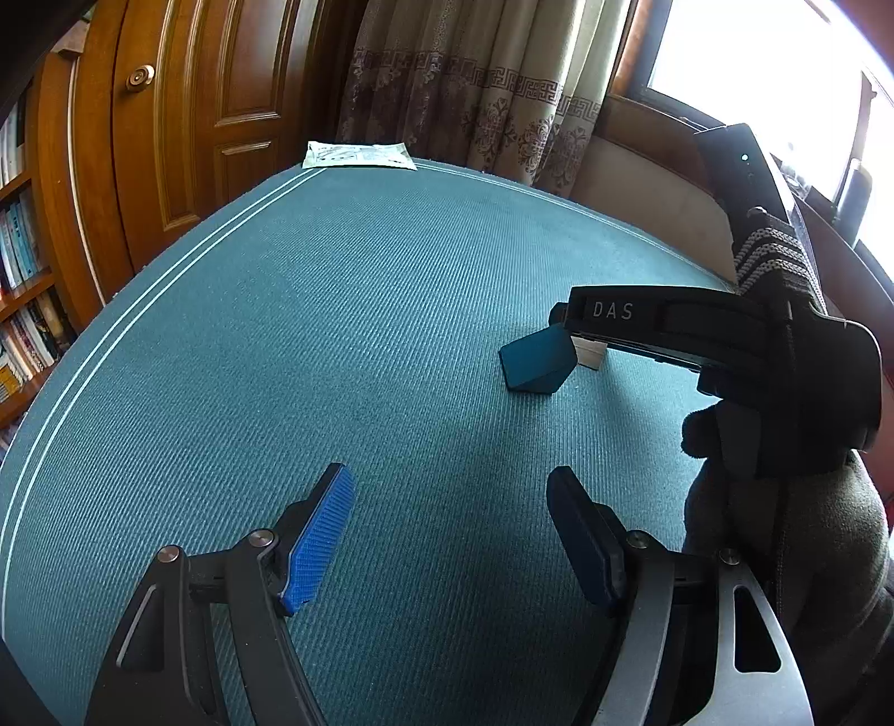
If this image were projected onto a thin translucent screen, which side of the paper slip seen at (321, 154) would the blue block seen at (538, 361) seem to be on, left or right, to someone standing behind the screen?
left
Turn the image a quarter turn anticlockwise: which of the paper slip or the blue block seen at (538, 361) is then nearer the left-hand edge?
the paper slip
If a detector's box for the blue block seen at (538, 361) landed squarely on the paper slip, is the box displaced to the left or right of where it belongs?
left
